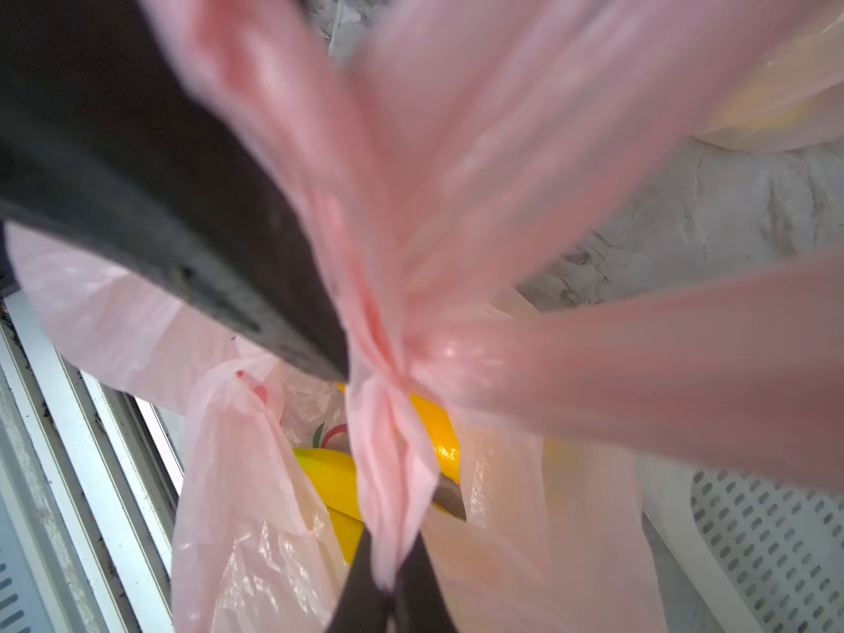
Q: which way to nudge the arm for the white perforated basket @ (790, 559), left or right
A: right
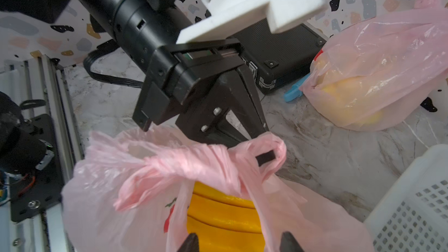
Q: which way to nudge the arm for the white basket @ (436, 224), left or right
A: right
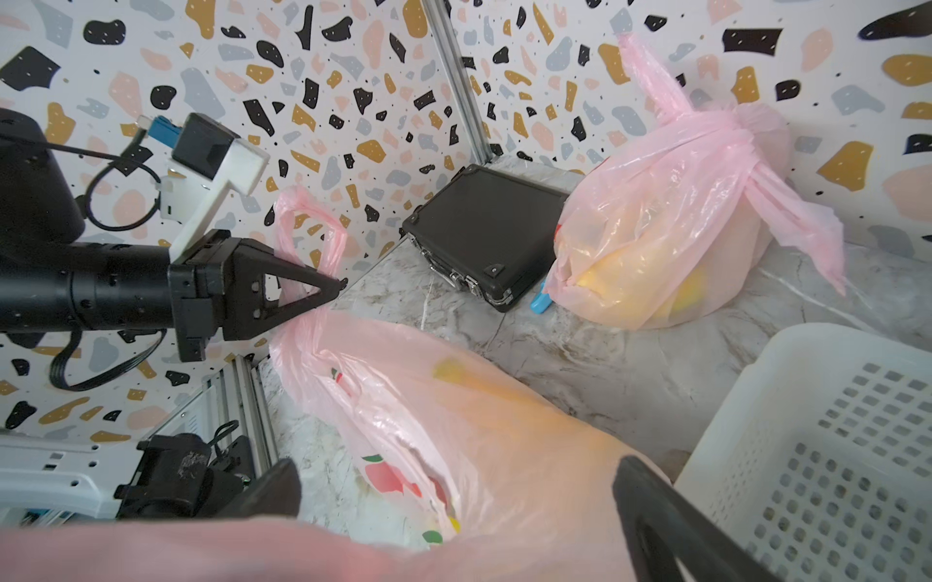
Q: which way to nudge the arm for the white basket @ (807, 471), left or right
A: right
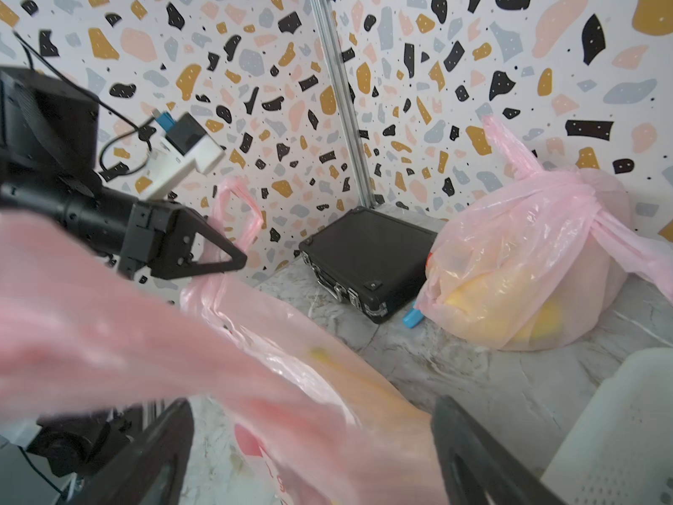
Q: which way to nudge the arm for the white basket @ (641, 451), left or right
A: right
